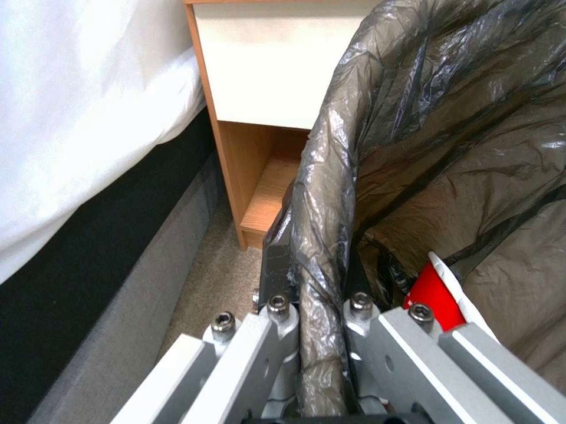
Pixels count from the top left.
The Euclidean distance from the surface at (200, 83) to the surface at (153, 227) measures 0.202 m.
In this image, the depth of the surface at (300, 44) is roughly 0.409 m.
The Euclidean distance from the surface at (60, 173) to the surface at (251, 36) measures 0.279 m.
From where the picture was taken, the surface at (60, 173) is about 0.298 m away.
The surface at (125, 65) has a depth from the camera of 0.381 m.
The distance from the camera to the surface at (153, 227) comes out to 0.477 m.
